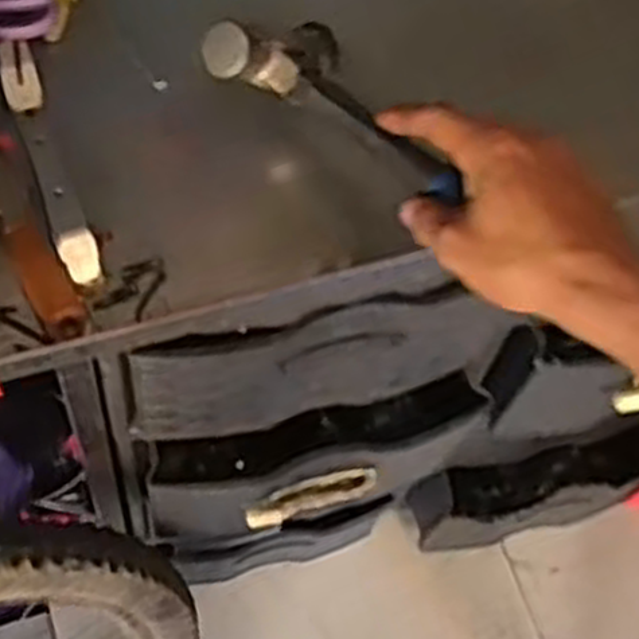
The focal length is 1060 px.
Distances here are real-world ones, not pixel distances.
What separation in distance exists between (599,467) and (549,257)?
38.02 inches

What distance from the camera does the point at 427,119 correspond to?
1.841 ft

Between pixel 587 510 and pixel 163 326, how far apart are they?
0.85 metres

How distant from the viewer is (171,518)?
933 millimetres

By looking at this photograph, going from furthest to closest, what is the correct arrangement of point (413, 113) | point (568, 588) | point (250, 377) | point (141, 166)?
point (568, 588), point (250, 377), point (141, 166), point (413, 113)

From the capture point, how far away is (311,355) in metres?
0.79

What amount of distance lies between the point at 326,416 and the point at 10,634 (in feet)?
1.99

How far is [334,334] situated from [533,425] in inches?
17.25

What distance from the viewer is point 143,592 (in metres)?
0.94

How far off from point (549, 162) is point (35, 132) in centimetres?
33.7

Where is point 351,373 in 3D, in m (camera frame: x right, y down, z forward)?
(0.023, 0.041, 0.842)

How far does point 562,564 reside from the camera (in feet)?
4.78

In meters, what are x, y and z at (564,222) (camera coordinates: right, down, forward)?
(0.111, -0.045, 0.506)

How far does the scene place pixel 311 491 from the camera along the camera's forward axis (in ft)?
3.06

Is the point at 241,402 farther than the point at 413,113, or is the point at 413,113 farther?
the point at 241,402

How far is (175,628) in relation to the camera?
1.05m

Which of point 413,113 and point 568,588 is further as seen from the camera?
point 568,588

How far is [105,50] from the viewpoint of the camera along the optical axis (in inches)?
28.36

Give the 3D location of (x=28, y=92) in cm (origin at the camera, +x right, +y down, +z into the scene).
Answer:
(-19.3, -15.2, 68.5)

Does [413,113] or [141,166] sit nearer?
[413,113]

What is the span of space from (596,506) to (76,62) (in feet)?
2.94

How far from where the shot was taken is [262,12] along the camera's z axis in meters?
0.88

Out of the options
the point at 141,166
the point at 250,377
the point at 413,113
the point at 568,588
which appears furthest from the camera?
the point at 568,588
